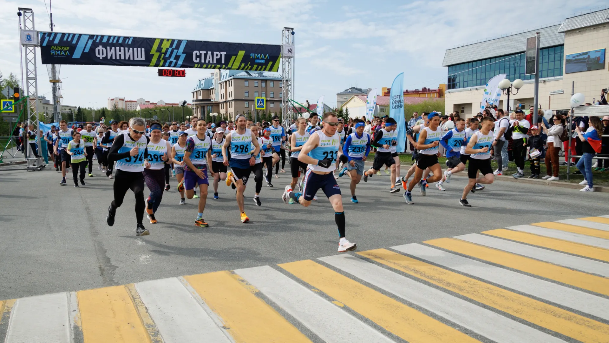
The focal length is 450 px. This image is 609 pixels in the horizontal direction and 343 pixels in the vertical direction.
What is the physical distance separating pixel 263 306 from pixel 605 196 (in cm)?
1053

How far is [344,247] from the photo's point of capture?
6219 millimetres

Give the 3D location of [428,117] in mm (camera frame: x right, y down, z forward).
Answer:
(2910, -1272, 10453)

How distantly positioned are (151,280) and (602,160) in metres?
15.8

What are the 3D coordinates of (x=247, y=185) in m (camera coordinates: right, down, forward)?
(-1.80, 0.45, 14.06)

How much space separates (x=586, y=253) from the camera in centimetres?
611

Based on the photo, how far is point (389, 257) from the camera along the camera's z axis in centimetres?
602

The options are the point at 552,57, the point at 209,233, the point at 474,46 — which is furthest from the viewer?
the point at 474,46

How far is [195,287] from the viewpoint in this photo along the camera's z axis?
491cm

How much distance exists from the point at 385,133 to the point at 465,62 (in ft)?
182

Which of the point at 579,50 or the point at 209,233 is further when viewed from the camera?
the point at 579,50

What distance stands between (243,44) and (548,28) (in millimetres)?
41662

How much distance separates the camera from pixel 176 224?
8445 mm

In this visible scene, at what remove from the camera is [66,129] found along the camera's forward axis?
53.4ft

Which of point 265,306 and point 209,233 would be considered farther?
point 209,233

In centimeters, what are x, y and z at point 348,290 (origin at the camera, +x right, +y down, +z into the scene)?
(47, 126, 475)

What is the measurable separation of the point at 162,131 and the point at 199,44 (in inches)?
363

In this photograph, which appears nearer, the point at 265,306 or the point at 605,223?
the point at 265,306

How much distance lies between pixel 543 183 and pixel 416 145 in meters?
5.70

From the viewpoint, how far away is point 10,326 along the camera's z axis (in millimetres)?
3908

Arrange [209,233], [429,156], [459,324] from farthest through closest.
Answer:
[429,156] → [209,233] → [459,324]

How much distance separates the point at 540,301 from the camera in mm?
4418

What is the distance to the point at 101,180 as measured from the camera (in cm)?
1634
